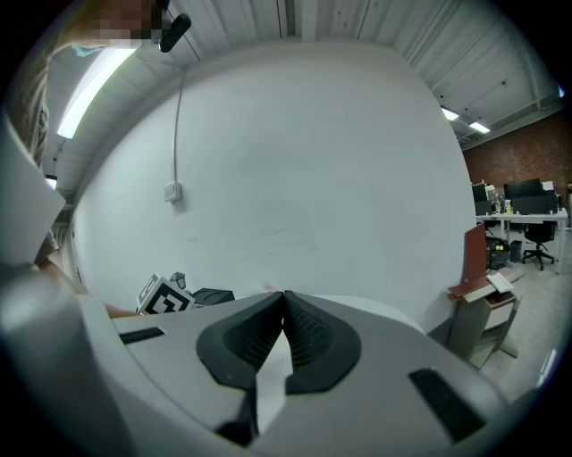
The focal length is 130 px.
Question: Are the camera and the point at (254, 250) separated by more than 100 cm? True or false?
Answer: False

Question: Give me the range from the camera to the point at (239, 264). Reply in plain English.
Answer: From the look of it, the point at (239, 264) is 57.5 cm from the camera.

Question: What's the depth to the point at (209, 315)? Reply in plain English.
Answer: The range from the camera to the point at (209, 315) is 6.3 cm.

